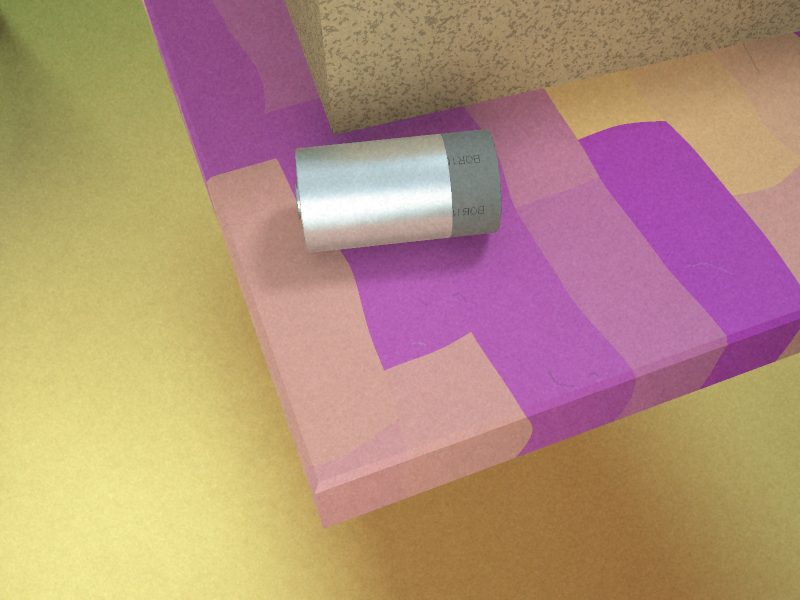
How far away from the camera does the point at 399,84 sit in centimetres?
30.7

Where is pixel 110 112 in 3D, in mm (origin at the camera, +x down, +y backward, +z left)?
(-310, -1447, 479)

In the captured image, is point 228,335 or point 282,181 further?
point 228,335

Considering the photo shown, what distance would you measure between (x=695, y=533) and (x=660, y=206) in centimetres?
82.1

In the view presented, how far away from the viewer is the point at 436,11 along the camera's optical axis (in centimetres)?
28.7

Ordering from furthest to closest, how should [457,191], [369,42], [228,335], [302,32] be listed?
1. [228,335]
2. [302,32]
3. [369,42]
4. [457,191]

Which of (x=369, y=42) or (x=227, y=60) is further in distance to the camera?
(x=227, y=60)

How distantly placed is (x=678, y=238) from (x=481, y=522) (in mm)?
792

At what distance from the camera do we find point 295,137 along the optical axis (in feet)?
1.040

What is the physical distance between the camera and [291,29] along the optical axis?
35.3 cm

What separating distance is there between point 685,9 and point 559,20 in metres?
0.051

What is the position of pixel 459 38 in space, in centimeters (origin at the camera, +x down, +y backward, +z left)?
(-8.9, -29.9, -2.0)

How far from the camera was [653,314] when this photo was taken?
0.269 meters

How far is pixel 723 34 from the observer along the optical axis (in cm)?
33.5

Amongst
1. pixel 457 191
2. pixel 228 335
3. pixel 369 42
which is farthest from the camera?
pixel 228 335

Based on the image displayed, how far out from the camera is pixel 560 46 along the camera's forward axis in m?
0.315

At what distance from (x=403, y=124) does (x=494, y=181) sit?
0.068 m

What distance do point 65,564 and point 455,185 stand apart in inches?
35.88

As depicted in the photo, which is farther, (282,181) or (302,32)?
(302,32)

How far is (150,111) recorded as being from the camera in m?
1.446

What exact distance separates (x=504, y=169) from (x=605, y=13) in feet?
0.218

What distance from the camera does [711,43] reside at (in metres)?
0.337

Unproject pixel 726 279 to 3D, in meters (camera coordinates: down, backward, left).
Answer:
(-0.006, -0.276, -0.103)
